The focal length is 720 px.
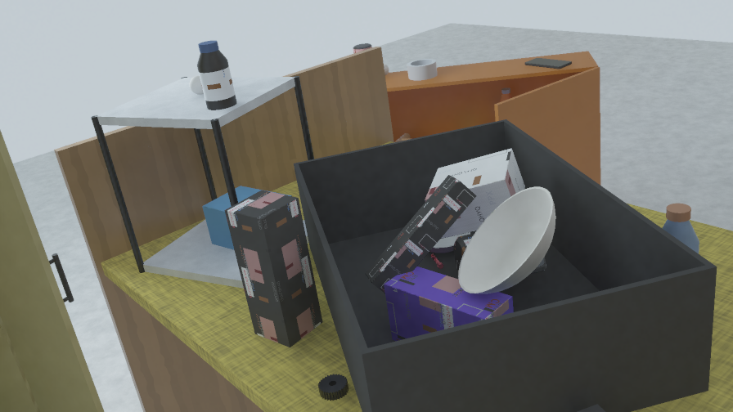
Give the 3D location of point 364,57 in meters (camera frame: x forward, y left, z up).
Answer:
(1.702, 0.005, 0.352)

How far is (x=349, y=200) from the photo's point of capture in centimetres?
131.4

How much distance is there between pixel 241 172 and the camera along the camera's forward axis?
1564 mm

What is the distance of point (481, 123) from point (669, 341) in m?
1.868

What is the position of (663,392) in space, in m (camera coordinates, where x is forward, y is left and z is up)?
(0.840, -0.348, -0.218)

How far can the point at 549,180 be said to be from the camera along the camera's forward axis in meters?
1.169

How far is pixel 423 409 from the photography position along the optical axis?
2.542 feet

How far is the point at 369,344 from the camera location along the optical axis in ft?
3.381

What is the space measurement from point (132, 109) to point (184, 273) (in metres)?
0.303

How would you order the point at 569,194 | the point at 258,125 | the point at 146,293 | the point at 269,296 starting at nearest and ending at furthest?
1. the point at 269,296
2. the point at 569,194
3. the point at 146,293
4. the point at 258,125

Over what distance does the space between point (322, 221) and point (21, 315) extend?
0.712 m

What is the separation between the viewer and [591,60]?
234.9 cm

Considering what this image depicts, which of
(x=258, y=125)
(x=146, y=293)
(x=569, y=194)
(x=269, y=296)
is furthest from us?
(x=258, y=125)

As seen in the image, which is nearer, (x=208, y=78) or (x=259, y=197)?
(x=259, y=197)

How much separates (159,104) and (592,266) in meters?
0.762

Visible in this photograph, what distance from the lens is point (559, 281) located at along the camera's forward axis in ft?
3.643

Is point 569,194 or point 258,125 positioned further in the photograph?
point 258,125

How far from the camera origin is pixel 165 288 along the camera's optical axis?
1.275m

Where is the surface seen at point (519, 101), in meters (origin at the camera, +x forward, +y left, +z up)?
(2.114, -0.451, 0.307)

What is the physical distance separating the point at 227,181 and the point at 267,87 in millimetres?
199

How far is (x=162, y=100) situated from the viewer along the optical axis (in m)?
1.263

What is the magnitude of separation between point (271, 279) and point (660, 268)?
20.21 inches
